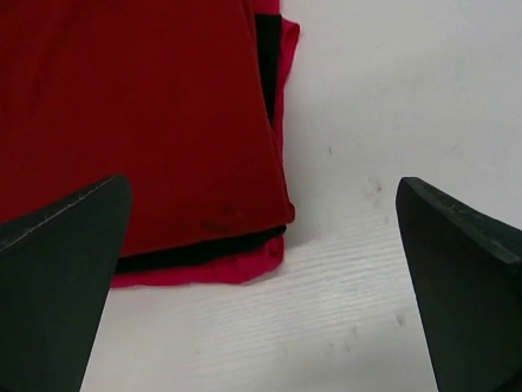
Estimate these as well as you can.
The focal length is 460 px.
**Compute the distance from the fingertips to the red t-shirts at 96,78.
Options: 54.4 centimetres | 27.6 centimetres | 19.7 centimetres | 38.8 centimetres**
19.7 centimetres

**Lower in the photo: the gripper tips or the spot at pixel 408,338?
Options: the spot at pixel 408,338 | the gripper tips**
the spot at pixel 408,338

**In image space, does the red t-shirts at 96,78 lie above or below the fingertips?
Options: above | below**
above

